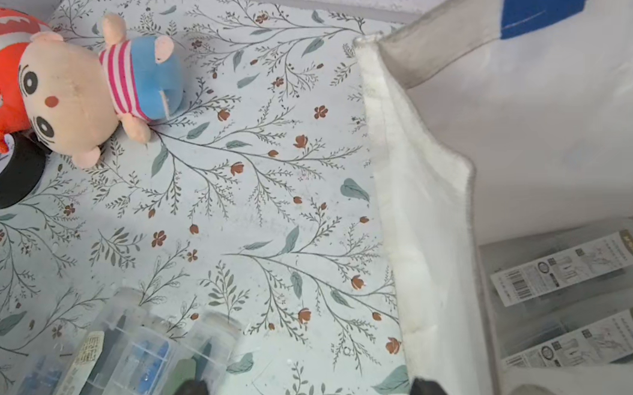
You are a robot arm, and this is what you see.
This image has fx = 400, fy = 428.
Guess how far the canvas bag located at (612, 104) is from the lens.
=> I'd estimate 25.5 cm.
how far away is the spot at pixel (218, 60) from the camera in this shot
=> It's 51.3 cm away.
Camera distance of the spot at pixel (181, 245)?
=> Roughly 41.2 cm from the viewpoint.
